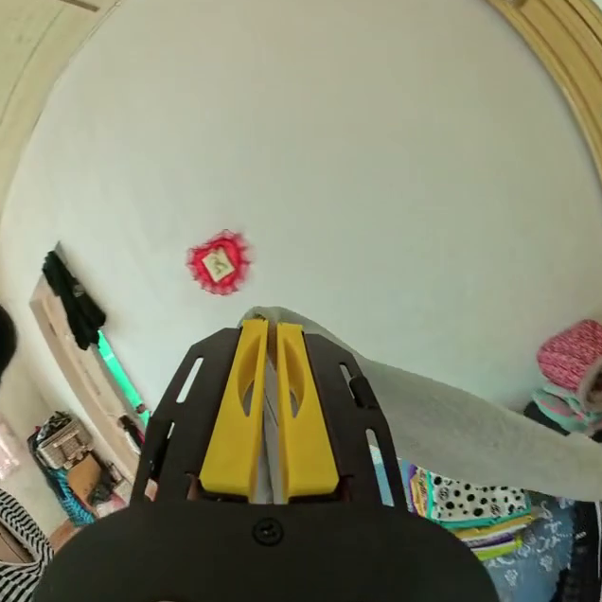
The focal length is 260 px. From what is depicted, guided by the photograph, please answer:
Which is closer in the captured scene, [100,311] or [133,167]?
[133,167]

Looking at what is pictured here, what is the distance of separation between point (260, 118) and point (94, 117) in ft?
3.107

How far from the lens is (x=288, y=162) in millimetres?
799

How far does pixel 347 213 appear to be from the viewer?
80.6 cm

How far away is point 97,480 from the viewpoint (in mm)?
1759

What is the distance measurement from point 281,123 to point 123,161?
73.6 cm

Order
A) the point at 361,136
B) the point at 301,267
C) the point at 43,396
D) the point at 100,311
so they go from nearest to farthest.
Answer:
the point at 361,136, the point at 301,267, the point at 100,311, the point at 43,396

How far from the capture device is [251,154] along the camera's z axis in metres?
0.815

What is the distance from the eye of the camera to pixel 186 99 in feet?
2.595

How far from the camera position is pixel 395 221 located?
2.551 ft

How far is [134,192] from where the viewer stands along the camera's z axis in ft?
3.146

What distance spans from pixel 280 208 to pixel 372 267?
0.353 metres

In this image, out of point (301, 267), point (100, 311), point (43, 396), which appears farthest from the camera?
point (43, 396)

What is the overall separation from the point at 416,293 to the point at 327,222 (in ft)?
1.188

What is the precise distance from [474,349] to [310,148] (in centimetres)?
85.6

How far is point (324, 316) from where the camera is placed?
3.018ft

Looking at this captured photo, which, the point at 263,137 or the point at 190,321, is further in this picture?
the point at 190,321

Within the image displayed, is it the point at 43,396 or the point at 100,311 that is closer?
the point at 100,311

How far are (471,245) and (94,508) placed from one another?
3.411 metres

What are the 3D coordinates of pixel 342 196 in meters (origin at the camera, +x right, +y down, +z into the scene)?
(0.132, -0.325, 0.794)

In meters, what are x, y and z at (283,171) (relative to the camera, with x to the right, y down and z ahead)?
(-0.049, -0.421, 0.811)

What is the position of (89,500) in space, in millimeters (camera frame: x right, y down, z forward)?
(-2033, 1926, 1561)

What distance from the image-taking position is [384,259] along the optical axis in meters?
0.817
